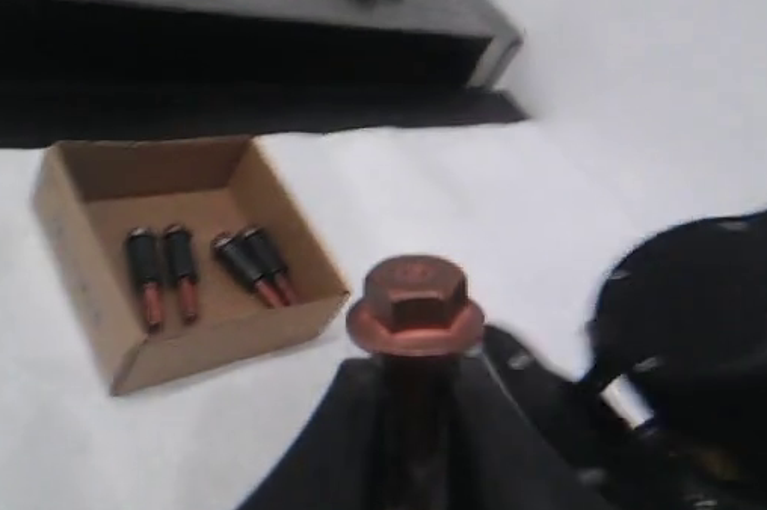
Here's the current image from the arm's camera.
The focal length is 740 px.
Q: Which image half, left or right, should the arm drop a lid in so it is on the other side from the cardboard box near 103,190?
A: right
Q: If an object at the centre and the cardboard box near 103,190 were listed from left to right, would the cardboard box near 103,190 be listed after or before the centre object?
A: before
